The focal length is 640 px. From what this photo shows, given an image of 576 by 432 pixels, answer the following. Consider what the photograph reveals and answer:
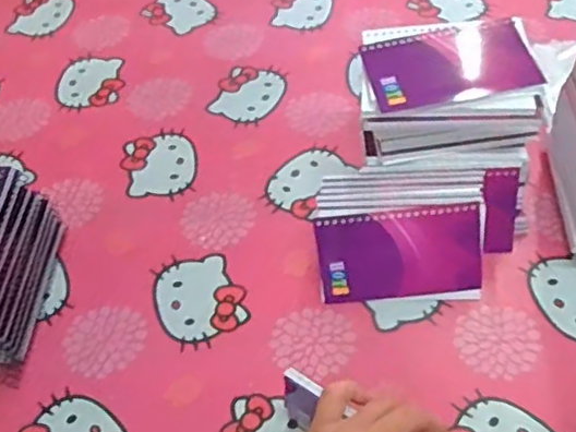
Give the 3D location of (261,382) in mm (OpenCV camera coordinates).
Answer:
(-20, 130, 505)

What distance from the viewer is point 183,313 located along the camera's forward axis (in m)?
0.548

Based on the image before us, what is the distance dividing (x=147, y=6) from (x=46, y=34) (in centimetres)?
12.4

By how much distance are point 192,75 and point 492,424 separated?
18.51 inches

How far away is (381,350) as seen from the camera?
512 millimetres

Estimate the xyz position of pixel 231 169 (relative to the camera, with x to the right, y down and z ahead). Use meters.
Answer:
(-0.054, -0.045, 0.631)

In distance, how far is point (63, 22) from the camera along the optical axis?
80.0 cm

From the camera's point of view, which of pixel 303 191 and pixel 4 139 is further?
pixel 4 139

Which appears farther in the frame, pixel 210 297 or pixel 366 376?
pixel 210 297

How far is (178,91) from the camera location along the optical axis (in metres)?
0.703

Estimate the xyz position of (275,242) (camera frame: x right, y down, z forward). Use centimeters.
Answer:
(-1.0, 2.4, 57.9)

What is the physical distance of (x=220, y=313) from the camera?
1.784ft

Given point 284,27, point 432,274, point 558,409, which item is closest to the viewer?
point 558,409

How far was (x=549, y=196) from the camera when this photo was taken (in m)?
0.583

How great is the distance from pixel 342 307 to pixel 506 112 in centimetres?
20.4

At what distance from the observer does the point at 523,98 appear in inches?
18.87

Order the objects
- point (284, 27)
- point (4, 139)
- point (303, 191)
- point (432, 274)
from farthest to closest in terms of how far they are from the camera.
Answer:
1. point (284, 27)
2. point (4, 139)
3. point (303, 191)
4. point (432, 274)

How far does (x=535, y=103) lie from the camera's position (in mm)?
477

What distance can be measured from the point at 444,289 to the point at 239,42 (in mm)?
388

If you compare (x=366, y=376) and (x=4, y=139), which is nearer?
(x=366, y=376)

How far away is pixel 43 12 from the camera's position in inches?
31.70

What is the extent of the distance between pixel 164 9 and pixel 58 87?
0.165m

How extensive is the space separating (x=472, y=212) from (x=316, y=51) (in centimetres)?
30.9
